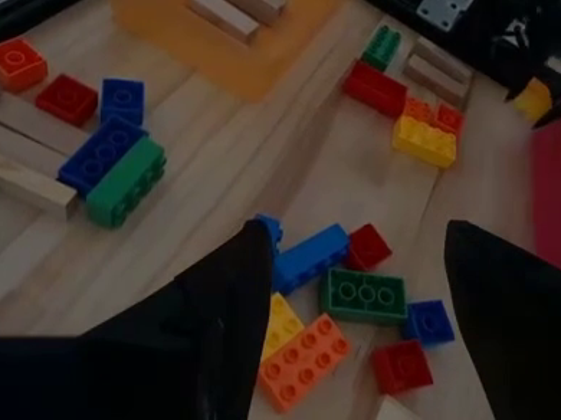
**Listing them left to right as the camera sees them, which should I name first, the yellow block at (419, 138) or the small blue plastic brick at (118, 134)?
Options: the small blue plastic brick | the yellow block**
the small blue plastic brick

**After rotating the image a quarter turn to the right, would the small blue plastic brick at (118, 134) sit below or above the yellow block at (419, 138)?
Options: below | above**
above

